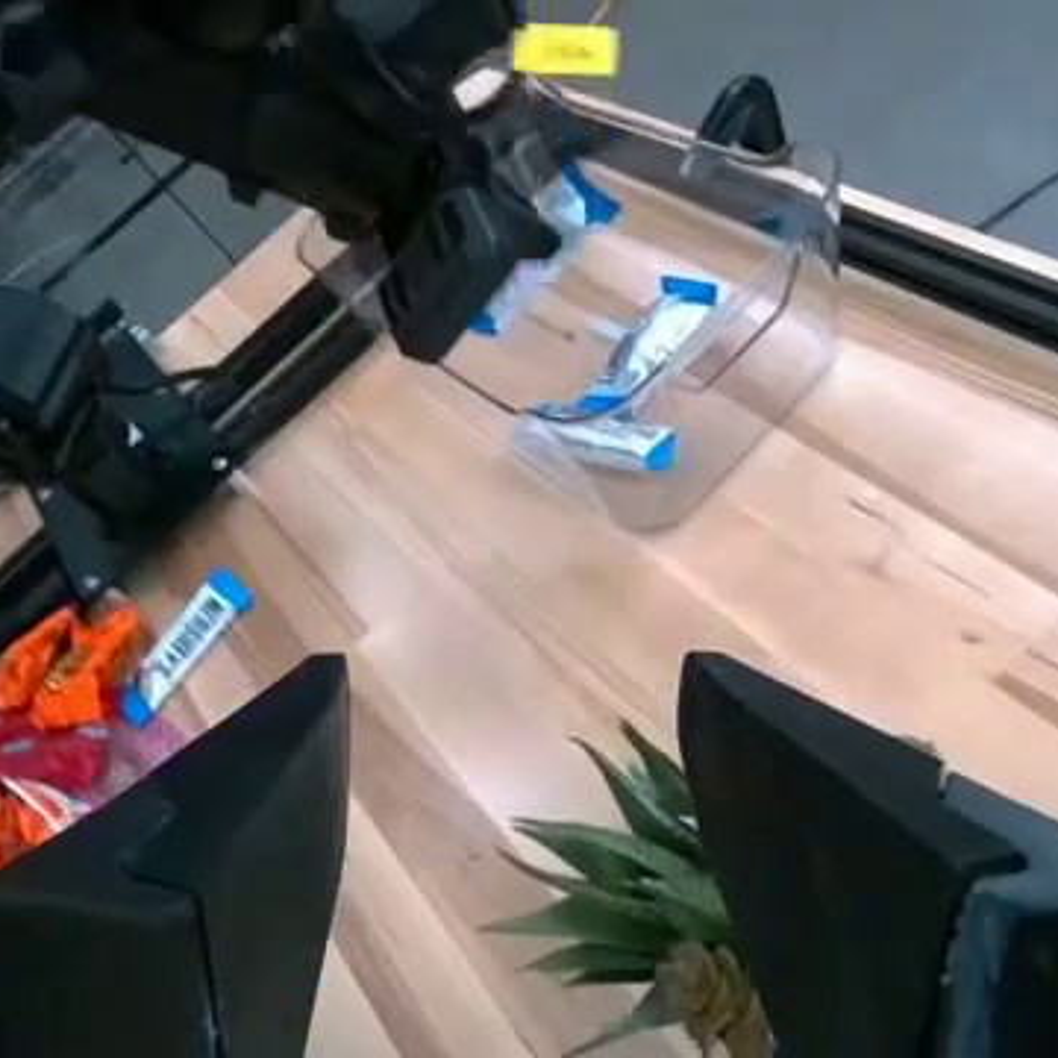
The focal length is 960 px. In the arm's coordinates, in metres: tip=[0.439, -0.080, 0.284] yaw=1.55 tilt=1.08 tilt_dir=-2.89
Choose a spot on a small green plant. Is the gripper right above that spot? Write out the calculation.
Small green plant: pixel (639, 912)
Spot straight below the gripper: below the image
Offset right in the image ≈ -0.043 m
Offset up in the image ≈ 0.028 m
Image right, in the arm's axes = (cos(yaw), sin(yaw)) = (cos(1.55), sin(1.55)) = (0.021, 1.000)
Image up, in the arm's axes = (-sin(yaw), cos(yaw)) = (-1.000, 0.021)
Move = offset right * image right + offset up * image up = -0.043 * (0.021, 1.000) + 0.028 * (-1.000, 0.021) = (-0.029, -0.042) m
Target = tip + move = (0.439, -0.080) + (-0.029, -0.042) = (0.410, -0.122) m
Distance to move = sqrt((-0.029)^2 + (-0.042)^2) = 0.051 m
Lined up (within 0.02 m)? 0.051 >= 0.02, so no
